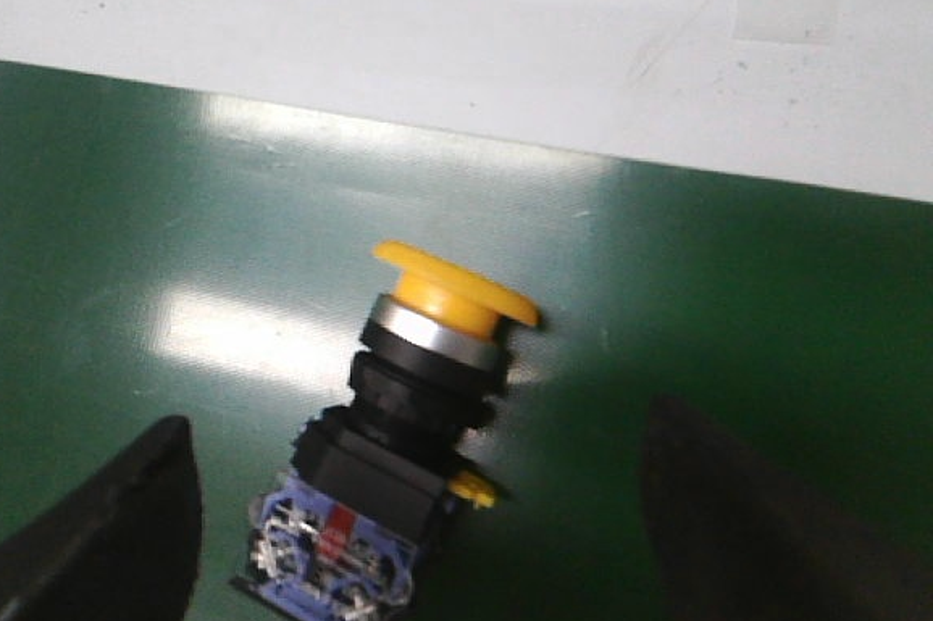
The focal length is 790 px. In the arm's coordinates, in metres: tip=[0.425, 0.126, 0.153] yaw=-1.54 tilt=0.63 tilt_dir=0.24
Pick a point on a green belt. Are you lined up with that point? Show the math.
Green belt: at (96, 239)
Going straight down, the gripper lands at: (475, 464)
Error right in the image ≈ -0.097 m
Error up in the image ≈ 0.059 m
Image right, in the arm's axes = (cos(yaw), sin(yaw)) = (cos(-1.54), sin(-1.54)) = (0.031, -1.000)
Image up, in the arm's axes = (-sin(yaw), cos(yaw)) = (1.000, 0.031)
Move = error right × image right + error up × image up = -0.097 × (0.031, -1.000) + 0.059 × (1.000, 0.031) = (0.056, 0.099) m
New position = tip + move = (0.425, 0.126) + (0.056, 0.099) = (0.481, 0.225) m
Distance to move = √(0.056² + 0.099²) = 0.114 m
Lined up (within 0.02 m)? 0.114 ≥ 0.02, so no
